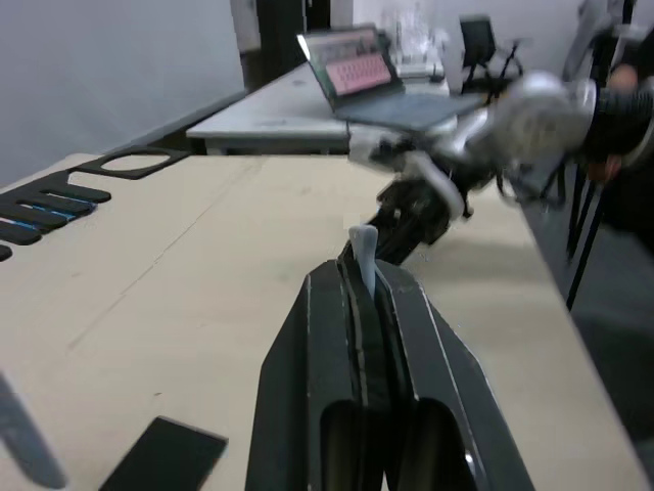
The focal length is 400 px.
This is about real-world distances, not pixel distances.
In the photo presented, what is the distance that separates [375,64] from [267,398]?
1.215 metres

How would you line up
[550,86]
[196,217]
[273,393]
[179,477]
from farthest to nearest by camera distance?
[196,217]
[550,86]
[179,477]
[273,393]

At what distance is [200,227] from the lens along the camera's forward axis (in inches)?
19.75

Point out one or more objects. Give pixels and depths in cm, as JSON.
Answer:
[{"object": "pale strap", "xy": [363, 258], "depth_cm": 8.1}]

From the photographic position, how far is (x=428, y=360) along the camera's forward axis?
0.200 feet

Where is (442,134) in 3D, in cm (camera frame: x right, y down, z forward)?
(11.3, -10.0, 35.2)

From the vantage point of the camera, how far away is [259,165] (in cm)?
68.7

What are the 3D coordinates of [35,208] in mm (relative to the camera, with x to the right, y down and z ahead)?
(-414, -55, 579)

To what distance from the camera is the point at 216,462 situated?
9.24 inches

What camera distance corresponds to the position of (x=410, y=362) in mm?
60

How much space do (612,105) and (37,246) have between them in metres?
0.624

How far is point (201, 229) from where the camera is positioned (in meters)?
0.496

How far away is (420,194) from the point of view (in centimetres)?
33.0

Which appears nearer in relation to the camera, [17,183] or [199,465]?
[199,465]

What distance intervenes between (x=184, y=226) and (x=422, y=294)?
1.561 feet

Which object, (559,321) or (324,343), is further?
(559,321)

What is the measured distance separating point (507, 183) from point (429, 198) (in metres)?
0.101

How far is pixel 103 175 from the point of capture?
27.49 inches
